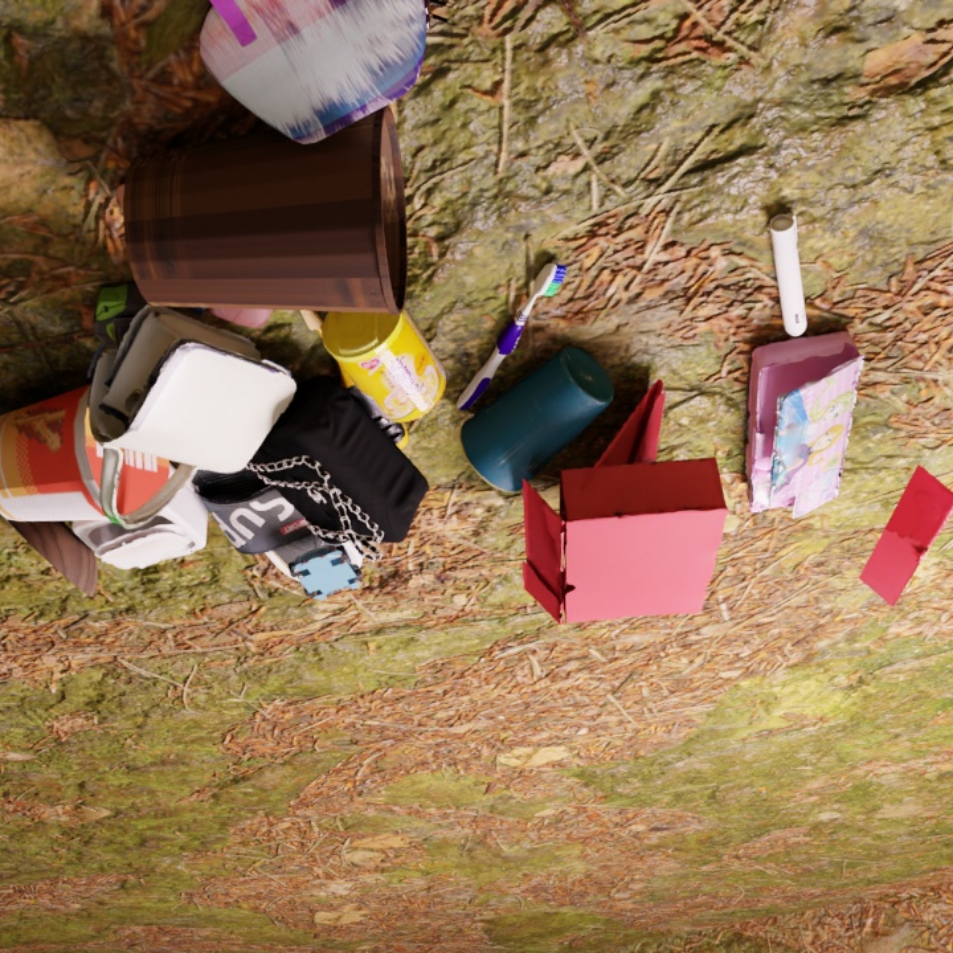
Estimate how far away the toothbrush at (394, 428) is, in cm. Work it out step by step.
Opposite edges: (308, 310), (405, 445)
True span across the view ~ 13.9 cm
Apparent span = sqrt((405 - 308)**2 + (445 - 310)**2) = 166 px
Focal length ~ 1210 px
Distance from the camera = focal length * true span / apparent span = 1210 * 13.9 / 166 = 101.3 cm
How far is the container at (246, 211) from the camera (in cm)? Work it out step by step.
Opposite edges: (123, 213), (405, 213)
True span across the view ~ 18.7 cm
Apparent span = 405 - 123 = 282 px
Distance from the camera = focal length * true span / apparent span = 1210 * 18.7 / 282 = 80.2 cm
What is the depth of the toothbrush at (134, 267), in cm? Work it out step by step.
Opposite edges: (120, 185), (198, 309)
True span across the view ~ 10.8 cm
Apparent span = sqrt((198 - 120)**2 + (309 - 185)**2) = 146 px
Distance from the camera = focal length * true span / apparent span = 1210 * 10.8 / 146 = 89.5 cm
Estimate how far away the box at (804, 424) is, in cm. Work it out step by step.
Opposite edges: (804, 336), (799, 517)
True span across the view ~ 16.0 cm
Apparent span = sqrt((804 - 799)**2 + (517 - 336)**2) = 181 px
Distance from the camera = focal length * true span / apparent span = 1210 * 16.0 / 181 = 107.0 cm
